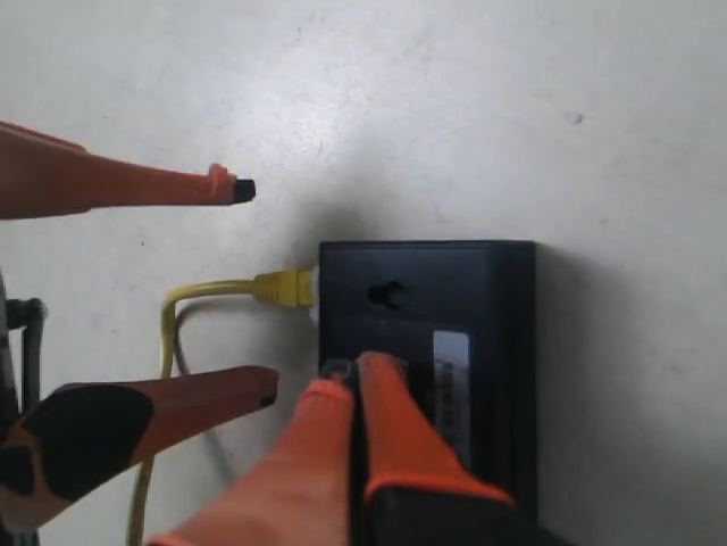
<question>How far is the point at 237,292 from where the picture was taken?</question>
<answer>about 196mm</answer>
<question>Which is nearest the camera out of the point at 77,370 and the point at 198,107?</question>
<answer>the point at 198,107</answer>
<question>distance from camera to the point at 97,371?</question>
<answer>about 273mm</answer>
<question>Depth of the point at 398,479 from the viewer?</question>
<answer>about 73mm</answer>
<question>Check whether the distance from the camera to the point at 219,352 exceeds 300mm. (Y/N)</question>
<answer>N</answer>
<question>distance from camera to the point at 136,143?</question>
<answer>about 249mm</answer>
